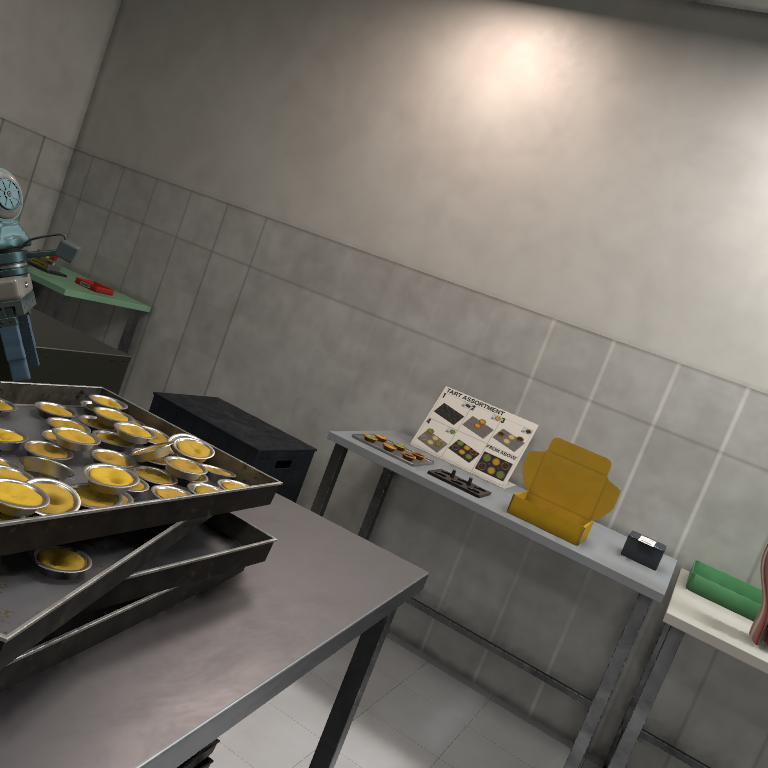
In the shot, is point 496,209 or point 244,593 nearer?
point 244,593

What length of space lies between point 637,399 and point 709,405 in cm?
25.2

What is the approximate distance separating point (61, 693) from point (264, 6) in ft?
12.015

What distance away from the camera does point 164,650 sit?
2.839ft

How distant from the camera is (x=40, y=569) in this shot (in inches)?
30.21

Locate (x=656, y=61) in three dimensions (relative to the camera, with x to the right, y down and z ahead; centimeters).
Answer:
(105.5, -124.9, 285.0)

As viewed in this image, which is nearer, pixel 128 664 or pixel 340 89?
pixel 128 664

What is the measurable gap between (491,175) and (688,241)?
0.844m

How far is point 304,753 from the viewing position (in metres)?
2.177

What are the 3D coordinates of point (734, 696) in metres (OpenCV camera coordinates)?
(1.245, 1.110, 2.614)

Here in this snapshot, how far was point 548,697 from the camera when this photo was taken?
288.7 cm

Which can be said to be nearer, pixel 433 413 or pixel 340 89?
pixel 433 413

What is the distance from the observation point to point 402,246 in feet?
10.715

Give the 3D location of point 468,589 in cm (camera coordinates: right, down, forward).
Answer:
(35.0, 85.1, 304.7)

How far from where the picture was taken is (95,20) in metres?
3.986

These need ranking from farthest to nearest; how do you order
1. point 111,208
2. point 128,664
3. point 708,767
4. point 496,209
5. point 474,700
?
1. point 111,208
2. point 496,209
3. point 474,700
4. point 708,767
5. point 128,664

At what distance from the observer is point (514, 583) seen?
116.83 inches

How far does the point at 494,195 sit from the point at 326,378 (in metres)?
1.098

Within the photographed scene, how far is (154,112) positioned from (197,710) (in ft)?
12.345

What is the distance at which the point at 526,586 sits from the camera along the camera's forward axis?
294.6 cm

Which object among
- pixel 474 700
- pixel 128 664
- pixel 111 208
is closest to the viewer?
pixel 128 664

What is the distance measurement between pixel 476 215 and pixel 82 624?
2593 mm

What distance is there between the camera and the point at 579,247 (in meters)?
2.936
